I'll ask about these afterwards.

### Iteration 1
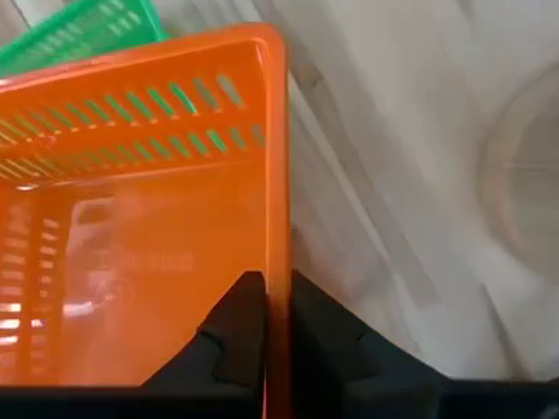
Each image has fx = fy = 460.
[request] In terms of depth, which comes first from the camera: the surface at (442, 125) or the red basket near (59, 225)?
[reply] The red basket near (59, 225).
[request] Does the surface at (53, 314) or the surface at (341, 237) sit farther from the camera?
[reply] The surface at (341, 237).
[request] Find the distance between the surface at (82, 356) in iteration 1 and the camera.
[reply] About 16.5 cm.

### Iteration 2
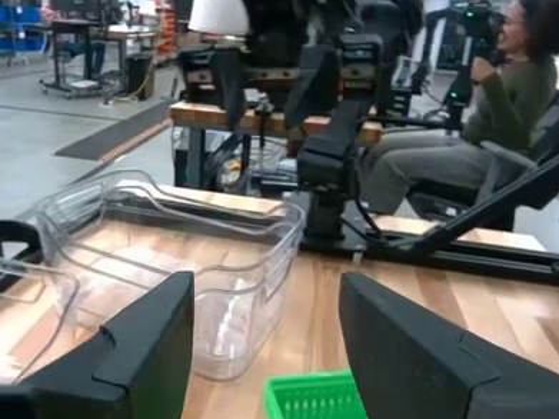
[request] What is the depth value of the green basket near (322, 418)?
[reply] About 35.6 cm.
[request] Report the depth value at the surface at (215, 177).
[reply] About 214.0 cm.
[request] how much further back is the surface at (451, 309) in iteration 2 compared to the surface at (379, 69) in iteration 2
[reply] About 14.8 cm.

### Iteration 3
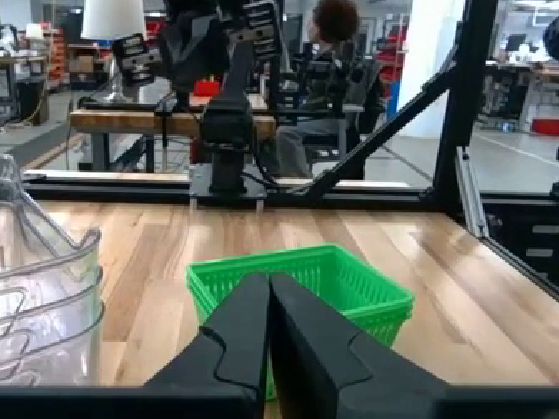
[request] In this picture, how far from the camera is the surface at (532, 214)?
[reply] About 79.9 cm.
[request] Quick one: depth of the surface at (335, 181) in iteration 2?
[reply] About 65.0 cm.
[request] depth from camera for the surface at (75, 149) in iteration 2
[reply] About 354.6 cm.
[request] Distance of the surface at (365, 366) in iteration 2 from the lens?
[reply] About 9.2 cm.
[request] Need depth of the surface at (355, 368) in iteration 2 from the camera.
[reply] About 9.6 cm.
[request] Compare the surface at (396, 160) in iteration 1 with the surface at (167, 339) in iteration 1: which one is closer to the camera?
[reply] The surface at (167, 339) in iteration 1.
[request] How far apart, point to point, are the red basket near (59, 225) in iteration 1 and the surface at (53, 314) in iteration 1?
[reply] About 3.6 cm.
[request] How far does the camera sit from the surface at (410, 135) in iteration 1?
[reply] About 32.8 cm.
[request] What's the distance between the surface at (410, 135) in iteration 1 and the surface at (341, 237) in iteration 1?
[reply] About 8.6 cm.
